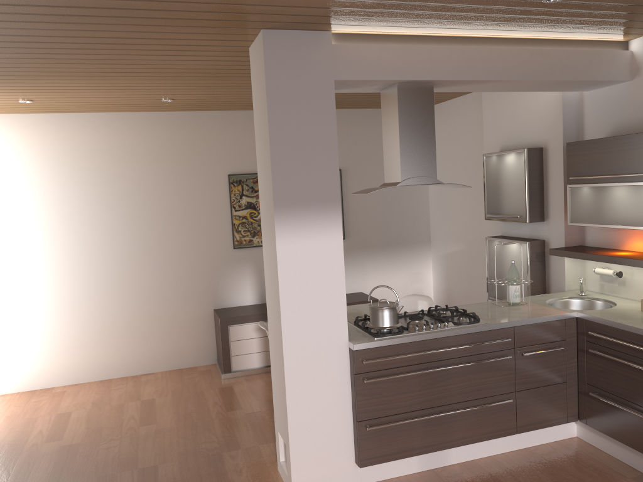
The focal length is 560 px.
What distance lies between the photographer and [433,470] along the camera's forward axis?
11.6 feet

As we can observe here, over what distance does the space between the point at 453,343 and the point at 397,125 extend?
1388 mm

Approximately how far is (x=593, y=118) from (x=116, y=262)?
14.8ft

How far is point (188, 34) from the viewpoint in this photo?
304 cm

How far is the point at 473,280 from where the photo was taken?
5.90 metres

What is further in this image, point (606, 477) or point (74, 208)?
point (74, 208)

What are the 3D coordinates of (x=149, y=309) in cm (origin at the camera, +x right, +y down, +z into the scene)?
(-179, 71, 580)

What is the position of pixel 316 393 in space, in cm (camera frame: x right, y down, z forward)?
(-3, 90, 327)

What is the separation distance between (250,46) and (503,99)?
2.56m

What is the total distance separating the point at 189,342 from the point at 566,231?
3.86 meters

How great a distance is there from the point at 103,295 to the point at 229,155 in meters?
1.94

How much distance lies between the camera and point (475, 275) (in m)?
5.85

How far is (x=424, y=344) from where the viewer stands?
11.1 ft

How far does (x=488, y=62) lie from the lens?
3.46 m

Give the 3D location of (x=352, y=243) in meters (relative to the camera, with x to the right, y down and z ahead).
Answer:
(0.36, 0.03, 6.42)

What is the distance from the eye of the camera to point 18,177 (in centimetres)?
535

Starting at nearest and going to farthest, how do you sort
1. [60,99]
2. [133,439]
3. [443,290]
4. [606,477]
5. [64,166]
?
[606,477], [133,439], [60,99], [64,166], [443,290]

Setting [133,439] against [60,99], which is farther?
[60,99]

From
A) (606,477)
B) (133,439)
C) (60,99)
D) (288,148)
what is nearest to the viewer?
(288,148)

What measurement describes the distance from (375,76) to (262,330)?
3153 mm

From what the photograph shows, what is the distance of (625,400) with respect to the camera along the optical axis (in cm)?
338

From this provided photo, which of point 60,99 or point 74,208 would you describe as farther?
point 74,208

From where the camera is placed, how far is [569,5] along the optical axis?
2933 millimetres
